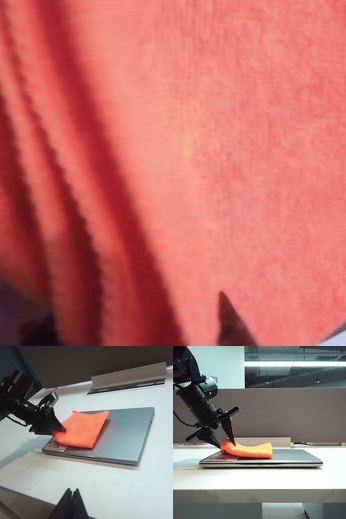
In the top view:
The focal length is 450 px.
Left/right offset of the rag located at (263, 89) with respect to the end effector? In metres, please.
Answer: Around 0.030 metres to the right.
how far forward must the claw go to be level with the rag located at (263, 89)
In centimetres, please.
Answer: It's 6.0 centimetres.
